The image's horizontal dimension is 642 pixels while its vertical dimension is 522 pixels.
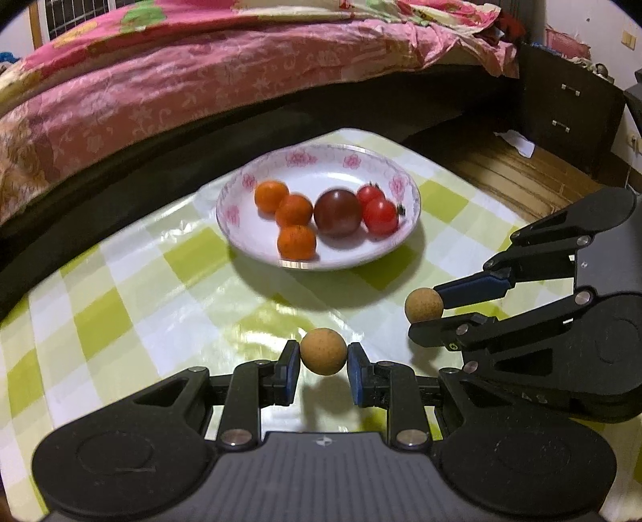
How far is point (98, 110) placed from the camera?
0.201m

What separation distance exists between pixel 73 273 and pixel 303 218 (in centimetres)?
24.3

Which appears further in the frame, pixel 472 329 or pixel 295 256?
pixel 295 256

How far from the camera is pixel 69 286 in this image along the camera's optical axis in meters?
0.217

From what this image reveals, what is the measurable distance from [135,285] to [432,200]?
303mm

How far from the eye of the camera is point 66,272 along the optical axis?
0.225m

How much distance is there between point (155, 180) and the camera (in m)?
0.283

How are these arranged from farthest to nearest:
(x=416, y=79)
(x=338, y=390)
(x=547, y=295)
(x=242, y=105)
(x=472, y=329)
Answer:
(x=416, y=79) → (x=242, y=105) → (x=547, y=295) → (x=338, y=390) → (x=472, y=329)

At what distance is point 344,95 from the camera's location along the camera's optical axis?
408 mm

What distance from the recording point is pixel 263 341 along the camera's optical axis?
0.656ft

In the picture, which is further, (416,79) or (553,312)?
(416,79)

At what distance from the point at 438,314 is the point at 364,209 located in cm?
11.3

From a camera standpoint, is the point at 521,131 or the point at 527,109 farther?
the point at 521,131

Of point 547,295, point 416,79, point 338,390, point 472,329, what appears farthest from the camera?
point 416,79

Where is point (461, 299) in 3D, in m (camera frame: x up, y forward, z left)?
(-0.013, 0.167, -0.085)

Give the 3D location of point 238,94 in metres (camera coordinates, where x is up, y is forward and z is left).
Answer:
(0.227, 0.305, 0.103)

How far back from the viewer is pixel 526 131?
3.363 feet

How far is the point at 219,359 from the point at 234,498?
161mm

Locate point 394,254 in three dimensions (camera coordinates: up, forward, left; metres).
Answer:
(0.021, 0.247, -0.061)

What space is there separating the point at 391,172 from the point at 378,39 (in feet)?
1.059

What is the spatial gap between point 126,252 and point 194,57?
0.762 feet

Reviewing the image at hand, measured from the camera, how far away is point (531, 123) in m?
0.980

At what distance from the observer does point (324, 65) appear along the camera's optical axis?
13.98 inches
